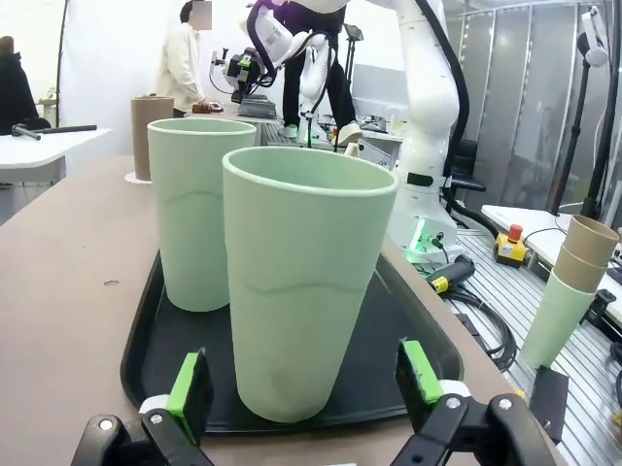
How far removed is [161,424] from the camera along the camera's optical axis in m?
0.09

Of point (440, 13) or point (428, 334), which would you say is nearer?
point (428, 334)

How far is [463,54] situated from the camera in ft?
9.78

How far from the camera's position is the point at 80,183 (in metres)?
0.60

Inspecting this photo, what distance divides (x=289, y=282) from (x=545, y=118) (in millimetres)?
2952

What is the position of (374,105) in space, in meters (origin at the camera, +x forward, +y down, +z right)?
(2.108, -0.861, 0.439)

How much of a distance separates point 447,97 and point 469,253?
0.45 metres

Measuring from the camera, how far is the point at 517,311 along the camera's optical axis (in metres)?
0.63

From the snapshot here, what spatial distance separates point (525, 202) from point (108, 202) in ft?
9.56

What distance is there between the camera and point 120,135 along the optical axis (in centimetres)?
264.2

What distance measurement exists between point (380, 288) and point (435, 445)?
0.948 feet

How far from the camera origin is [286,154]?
19.1cm

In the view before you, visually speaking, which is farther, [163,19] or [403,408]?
[163,19]

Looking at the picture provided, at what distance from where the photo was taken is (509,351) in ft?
1.62

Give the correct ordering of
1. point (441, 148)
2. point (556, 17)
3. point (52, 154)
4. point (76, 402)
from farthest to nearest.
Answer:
point (556, 17) > point (52, 154) > point (441, 148) > point (76, 402)

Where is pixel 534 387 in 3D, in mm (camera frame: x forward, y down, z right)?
(405, 214, 332)

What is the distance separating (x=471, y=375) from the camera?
246 mm

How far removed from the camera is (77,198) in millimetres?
524

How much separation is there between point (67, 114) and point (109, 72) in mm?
499

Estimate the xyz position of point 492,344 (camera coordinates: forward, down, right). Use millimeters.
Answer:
(525, 177, 317)

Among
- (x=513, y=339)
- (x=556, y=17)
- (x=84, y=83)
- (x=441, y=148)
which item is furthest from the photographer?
(x=84, y=83)

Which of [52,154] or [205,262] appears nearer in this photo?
[205,262]

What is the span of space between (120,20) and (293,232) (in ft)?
10.48
